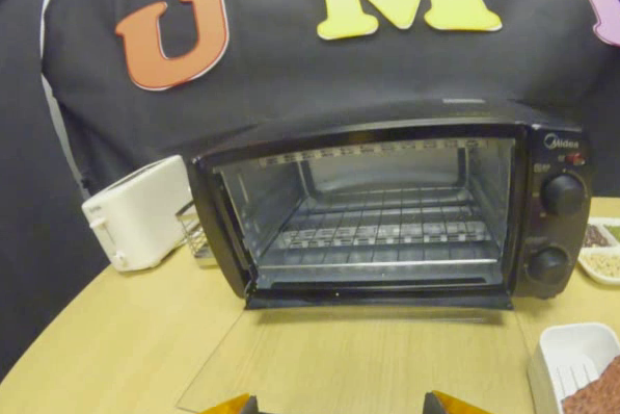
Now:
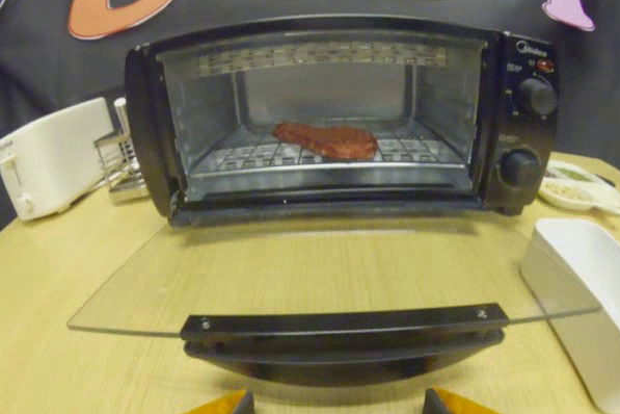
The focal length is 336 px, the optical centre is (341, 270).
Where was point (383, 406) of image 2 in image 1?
out of view
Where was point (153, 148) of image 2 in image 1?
[225, 246]
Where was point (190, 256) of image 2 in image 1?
[261, 334]
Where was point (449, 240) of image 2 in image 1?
[475, 333]
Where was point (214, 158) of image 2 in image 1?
[282, 239]
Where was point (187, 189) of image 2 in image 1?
[257, 278]
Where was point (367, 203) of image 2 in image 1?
[407, 297]
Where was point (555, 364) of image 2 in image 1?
out of view
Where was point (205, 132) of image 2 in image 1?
[272, 216]
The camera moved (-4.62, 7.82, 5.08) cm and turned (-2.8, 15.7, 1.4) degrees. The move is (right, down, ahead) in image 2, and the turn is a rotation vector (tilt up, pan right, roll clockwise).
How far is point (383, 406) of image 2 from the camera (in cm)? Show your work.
Same point in image 1: out of view, so can't triangulate
Depth by eye: about 15.3 cm
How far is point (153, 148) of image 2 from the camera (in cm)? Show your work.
Same point in image 1: (225, 246)
Lens distortion: too large to triangulate
Depth by eye: about 22.5 cm
